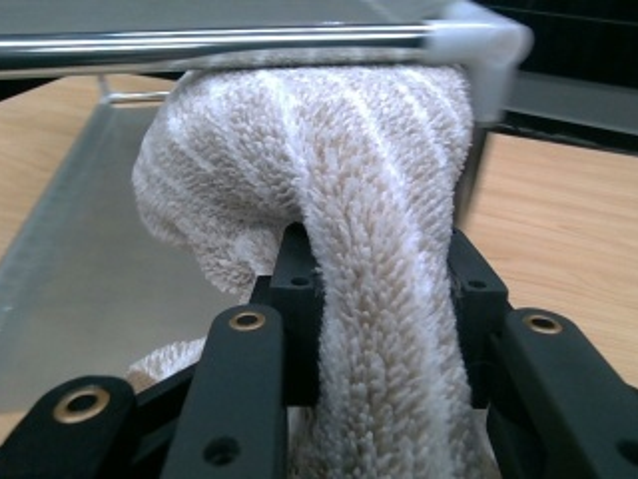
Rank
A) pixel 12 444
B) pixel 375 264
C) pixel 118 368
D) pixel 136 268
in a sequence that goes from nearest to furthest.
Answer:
pixel 12 444, pixel 375 264, pixel 118 368, pixel 136 268

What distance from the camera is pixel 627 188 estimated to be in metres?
0.42

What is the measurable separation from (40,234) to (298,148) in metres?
0.35

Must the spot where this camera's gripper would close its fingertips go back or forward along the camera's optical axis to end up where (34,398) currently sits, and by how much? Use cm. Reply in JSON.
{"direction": "forward", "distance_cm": 13.1}

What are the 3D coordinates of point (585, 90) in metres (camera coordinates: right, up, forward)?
(0.914, 0.510, 1.443)

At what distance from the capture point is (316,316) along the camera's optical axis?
79 millimetres

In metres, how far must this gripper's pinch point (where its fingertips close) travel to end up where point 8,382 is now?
0.25

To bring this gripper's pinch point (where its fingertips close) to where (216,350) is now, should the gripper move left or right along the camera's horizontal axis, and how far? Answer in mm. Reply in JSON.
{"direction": "left", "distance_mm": 28}

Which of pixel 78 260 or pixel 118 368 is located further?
pixel 78 260

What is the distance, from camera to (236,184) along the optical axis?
10.0cm

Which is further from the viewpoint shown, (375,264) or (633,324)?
(633,324)

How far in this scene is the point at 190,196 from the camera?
4.35 inches

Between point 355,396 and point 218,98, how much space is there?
0.07 meters

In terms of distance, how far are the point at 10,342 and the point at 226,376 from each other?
0.28m

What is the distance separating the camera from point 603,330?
27.8cm

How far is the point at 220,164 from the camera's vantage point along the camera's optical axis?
98mm

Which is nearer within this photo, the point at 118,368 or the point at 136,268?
the point at 118,368

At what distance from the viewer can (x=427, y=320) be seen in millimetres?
76

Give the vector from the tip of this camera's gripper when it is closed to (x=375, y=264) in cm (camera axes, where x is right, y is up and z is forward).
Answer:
(-0.2, 0.2, -3.3)

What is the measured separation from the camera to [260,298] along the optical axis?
3.45 inches

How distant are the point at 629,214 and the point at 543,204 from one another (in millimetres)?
76

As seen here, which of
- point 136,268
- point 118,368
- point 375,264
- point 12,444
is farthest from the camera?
point 136,268

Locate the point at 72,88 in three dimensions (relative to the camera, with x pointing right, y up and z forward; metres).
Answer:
(-0.343, 0.210, 0.613)

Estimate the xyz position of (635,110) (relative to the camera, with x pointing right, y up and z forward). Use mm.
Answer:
(1059, 431, 1402)

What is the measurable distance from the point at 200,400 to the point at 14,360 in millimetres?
269

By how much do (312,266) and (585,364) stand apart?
4.8cm

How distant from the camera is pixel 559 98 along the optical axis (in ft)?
4.87
